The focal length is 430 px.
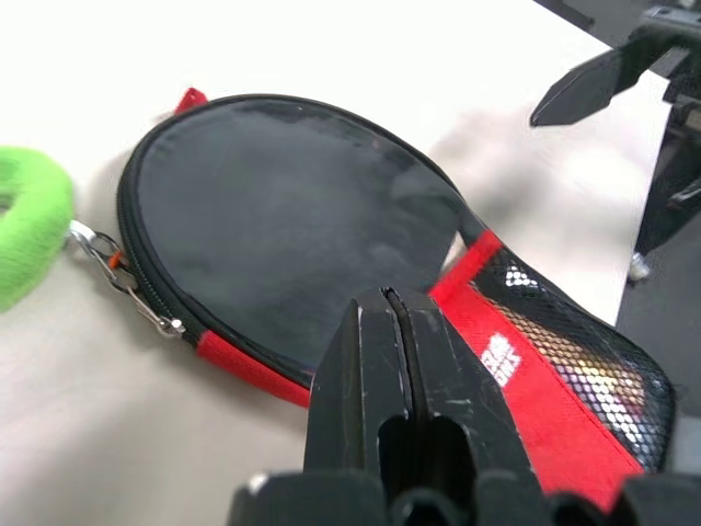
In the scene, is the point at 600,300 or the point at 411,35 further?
the point at 411,35

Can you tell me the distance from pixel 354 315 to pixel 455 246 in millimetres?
153

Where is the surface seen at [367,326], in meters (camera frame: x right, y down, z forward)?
(0.003, 0.010, 0.073)

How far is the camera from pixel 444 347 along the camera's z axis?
7.0 cm

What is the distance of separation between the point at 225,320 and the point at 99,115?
147mm

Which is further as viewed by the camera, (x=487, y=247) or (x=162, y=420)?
(x=487, y=247)

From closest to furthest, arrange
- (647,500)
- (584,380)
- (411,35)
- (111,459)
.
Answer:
(647,500), (111,459), (584,380), (411,35)

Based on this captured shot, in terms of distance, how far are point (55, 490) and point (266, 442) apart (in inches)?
2.53

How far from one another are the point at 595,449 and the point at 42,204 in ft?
0.78

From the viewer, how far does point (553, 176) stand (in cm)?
32.8

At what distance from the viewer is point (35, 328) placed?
5.96 inches

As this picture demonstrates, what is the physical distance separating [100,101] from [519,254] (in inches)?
9.97

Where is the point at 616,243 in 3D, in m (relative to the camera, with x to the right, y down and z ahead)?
(0.186, -0.015, 0.298)

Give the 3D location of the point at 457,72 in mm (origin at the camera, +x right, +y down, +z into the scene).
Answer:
(98, -175, 391)

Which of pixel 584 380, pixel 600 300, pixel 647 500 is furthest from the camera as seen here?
pixel 600 300

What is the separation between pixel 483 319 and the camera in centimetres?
18.2

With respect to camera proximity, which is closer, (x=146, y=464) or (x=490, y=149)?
(x=146, y=464)

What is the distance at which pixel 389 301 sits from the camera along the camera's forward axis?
0.08m

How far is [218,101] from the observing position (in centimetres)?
21.8

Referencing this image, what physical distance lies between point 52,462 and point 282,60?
281mm

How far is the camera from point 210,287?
16.0 centimetres

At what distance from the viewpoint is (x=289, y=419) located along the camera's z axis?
15.7cm

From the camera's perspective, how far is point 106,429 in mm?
142
